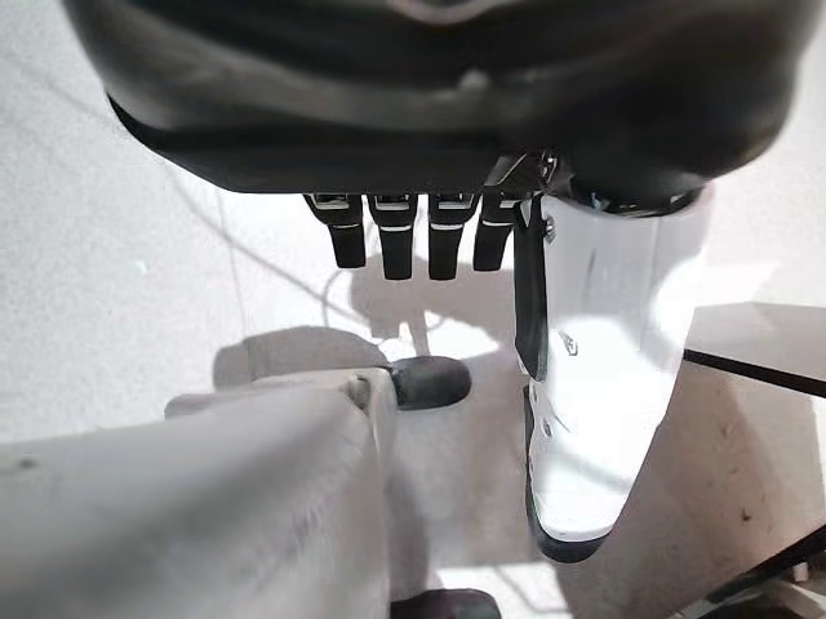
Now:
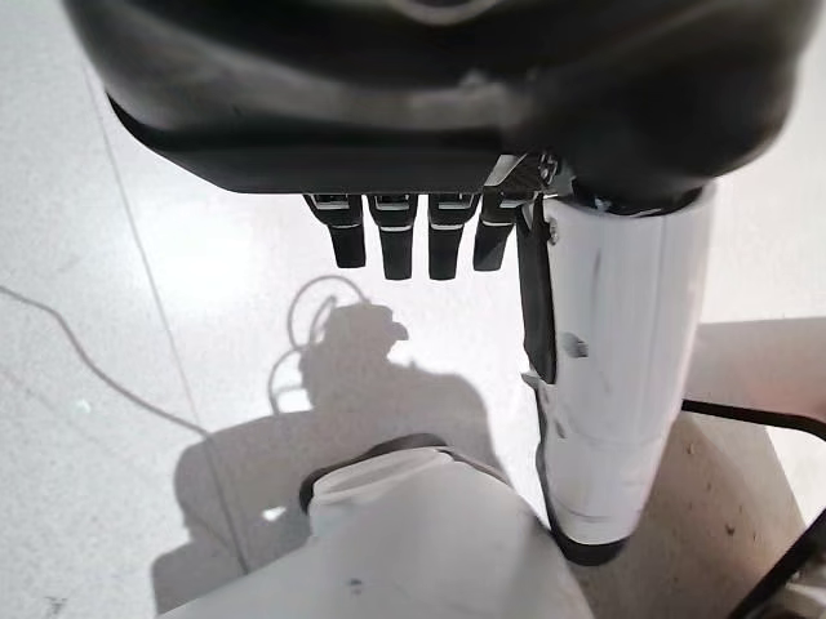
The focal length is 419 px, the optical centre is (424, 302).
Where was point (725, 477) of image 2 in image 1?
[756, 465]
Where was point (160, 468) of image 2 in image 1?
[203, 337]
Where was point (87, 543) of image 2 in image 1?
[133, 388]
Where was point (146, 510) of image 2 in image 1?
[186, 370]
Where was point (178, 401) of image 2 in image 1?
[225, 278]
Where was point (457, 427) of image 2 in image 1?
[485, 357]
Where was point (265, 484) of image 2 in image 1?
[294, 370]
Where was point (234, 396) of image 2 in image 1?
[276, 284]
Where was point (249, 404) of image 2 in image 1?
[289, 294]
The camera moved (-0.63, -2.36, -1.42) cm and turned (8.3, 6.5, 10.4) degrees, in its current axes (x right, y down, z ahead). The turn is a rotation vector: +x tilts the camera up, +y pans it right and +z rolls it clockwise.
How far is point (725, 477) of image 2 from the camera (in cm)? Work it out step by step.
In image 1: (756, 465)
Lens distortion: small
With the camera's turn undone = (756, 465) rotated by (-8.3, -6.5, -10.4) degrees = (728, 463)
Disparity in y = 463 - 477 = -14 px
Pixels from centre = 463 - 302 = 161 px
Depth = (focal length * move down - pixels from centre * move ahead) / disparity = (419 * (-2.36) - 161 * (-1.42)) / (-14) = (-988.84 - (-228.62)) / (-14) = -760.22 / (-14) = 54.3 cm
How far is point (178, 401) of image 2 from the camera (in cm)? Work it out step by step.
In image 1: (225, 278)
Lens distortion: small
With the camera's turn undone = (225, 278) rotated by (-8.3, -6.5, -10.4) degrees = (166, 383)
Disparity in y = 383 - 401 = -18 px
Pixels from centre = 383 - 302 = 81 px
Depth = (focal length * move down - pixels from centre * move ahead) / disparity = (419 * (-2.36) - 81 * (-1.42)) / (-18) = (-988.84 - (-115.02)) / (-18) = -873.82 / (-18) = 48.5 cm
